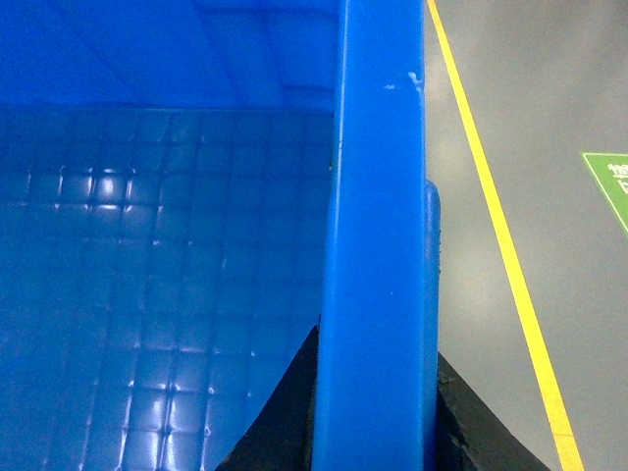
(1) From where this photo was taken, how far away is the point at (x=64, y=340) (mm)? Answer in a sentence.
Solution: The point at (x=64, y=340) has a depth from the camera of 222 millimetres.
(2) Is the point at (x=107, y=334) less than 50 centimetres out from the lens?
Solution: yes
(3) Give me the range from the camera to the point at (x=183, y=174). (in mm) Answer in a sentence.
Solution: In camera coordinates, the point at (x=183, y=174) has a depth of 252 millimetres.
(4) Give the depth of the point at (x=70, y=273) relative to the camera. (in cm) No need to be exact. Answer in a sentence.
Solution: The point at (x=70, y=273) has a depth from the camera of 24 centimetres.
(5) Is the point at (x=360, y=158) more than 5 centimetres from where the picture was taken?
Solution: yes
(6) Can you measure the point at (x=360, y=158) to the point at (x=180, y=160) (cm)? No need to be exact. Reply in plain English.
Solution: Straight-line distance, the point at (x=360, y=158) to the point at (x=180, y=160): 21 centimetres.
